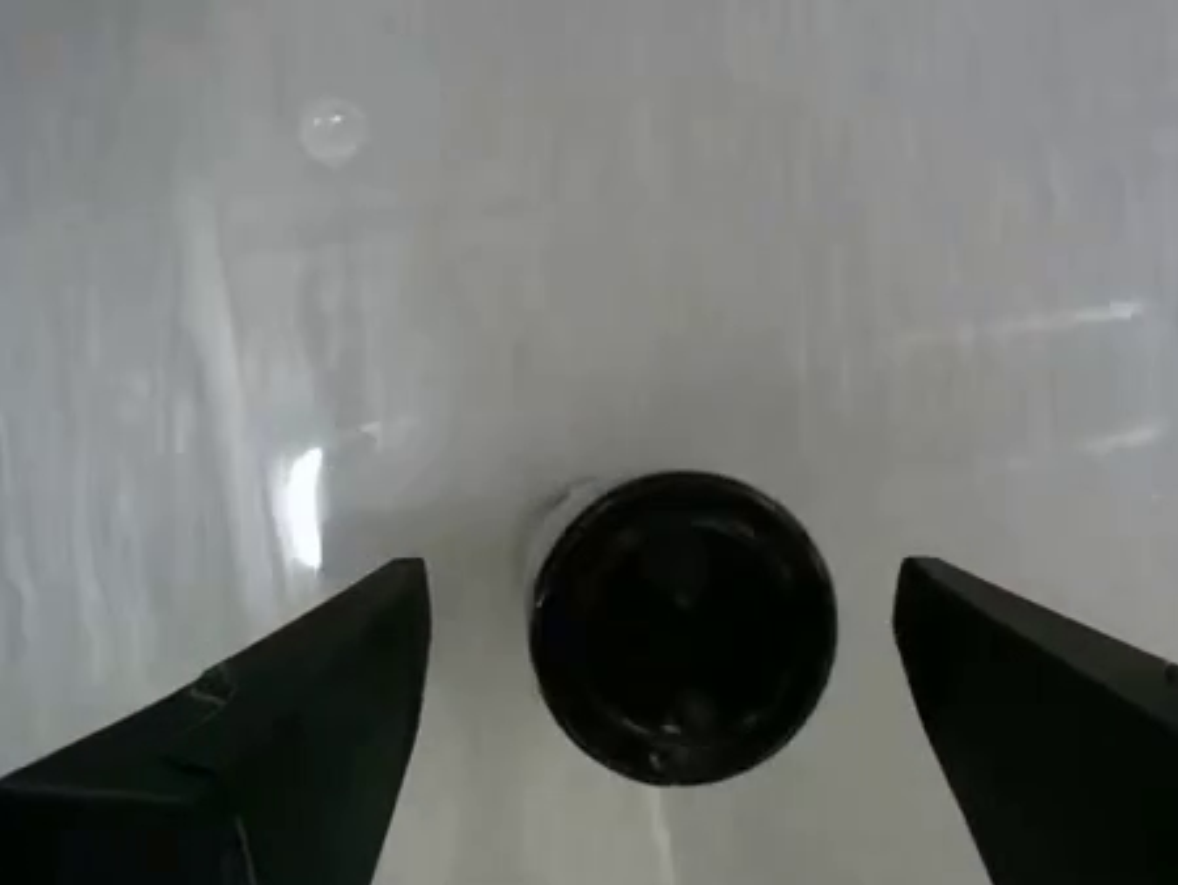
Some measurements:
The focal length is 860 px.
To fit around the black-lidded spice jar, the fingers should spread 45 millimetres.
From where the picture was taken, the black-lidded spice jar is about 123 millimetres away.
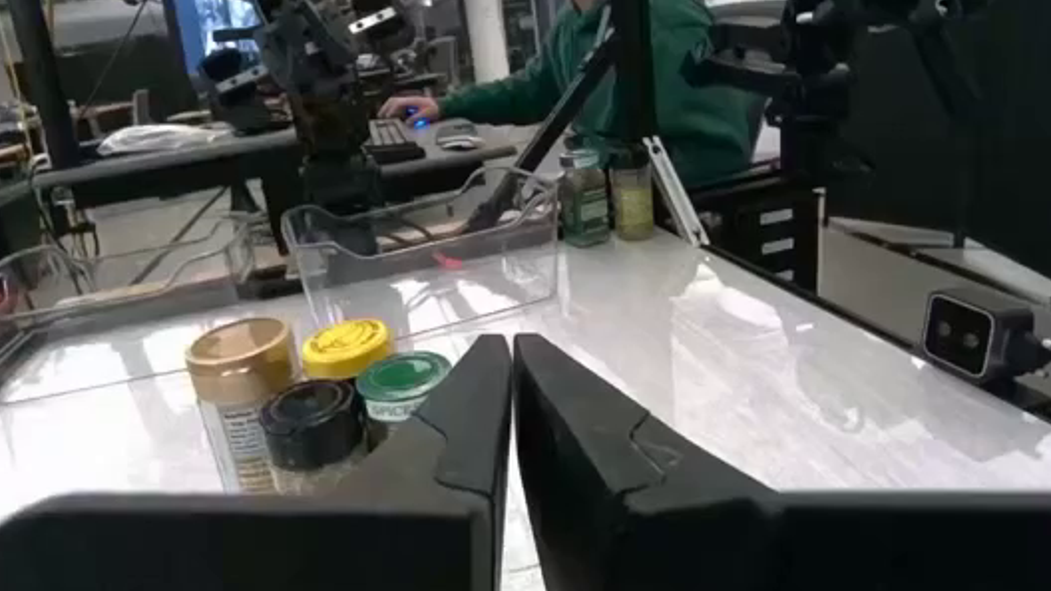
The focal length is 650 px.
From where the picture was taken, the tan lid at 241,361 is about 334 millimetres away.
